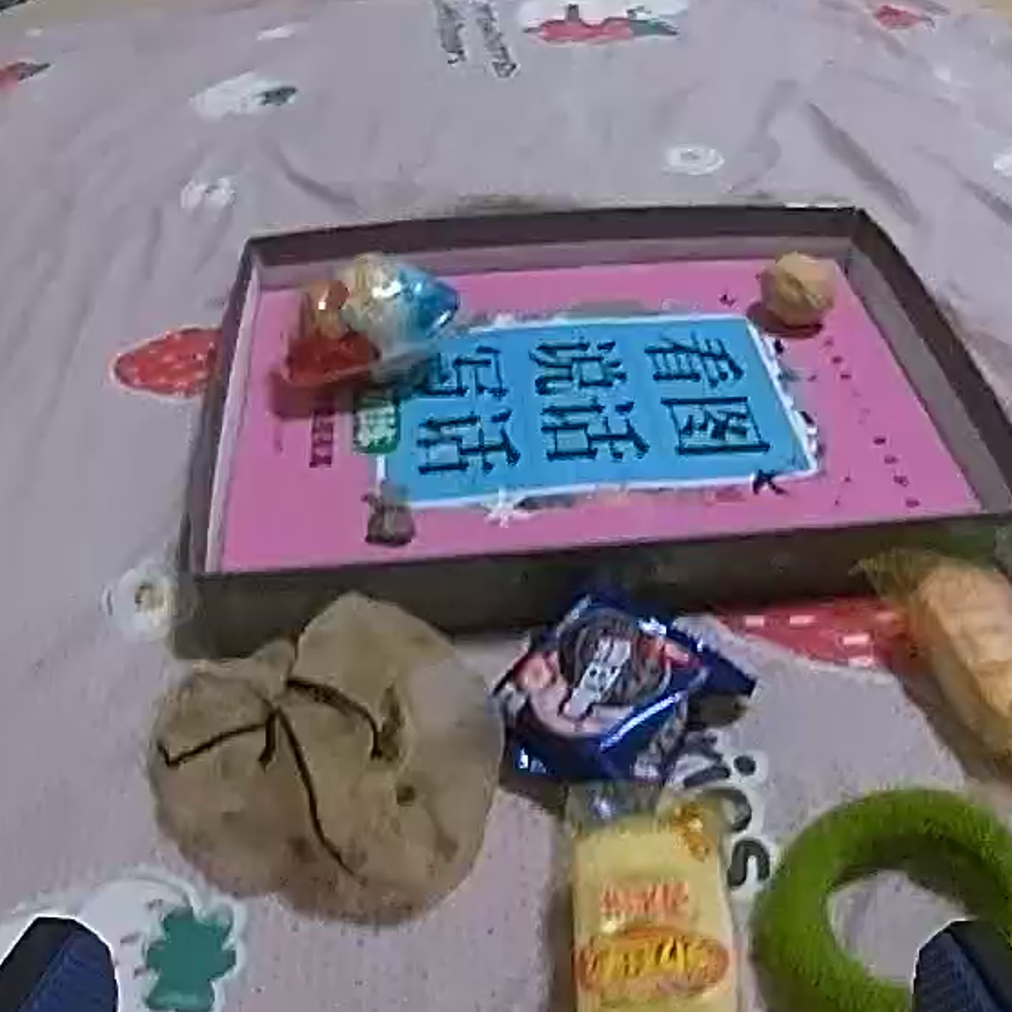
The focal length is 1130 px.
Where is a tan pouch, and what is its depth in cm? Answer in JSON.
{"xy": [332, 754], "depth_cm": 29.5}
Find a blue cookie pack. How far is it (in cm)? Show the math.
Location: (617, 681)
Opposite edges: (528, 643), (678, 761)
Span in the image = sqrt((678 - 528)**2 + (761 - 643)**2) = 191 px
Real span ~ 5.9 cm
Depth = focal length * real span / span in the image = 1130 * 5.9 / 191 = 34.9 cm
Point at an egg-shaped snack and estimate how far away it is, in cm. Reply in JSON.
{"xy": [368, 317], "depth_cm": 44.0}
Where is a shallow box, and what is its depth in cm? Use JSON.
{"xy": [981, 399], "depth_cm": 42.7}
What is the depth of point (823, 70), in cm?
70.4
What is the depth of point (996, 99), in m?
0.696
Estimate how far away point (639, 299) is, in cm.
51.4
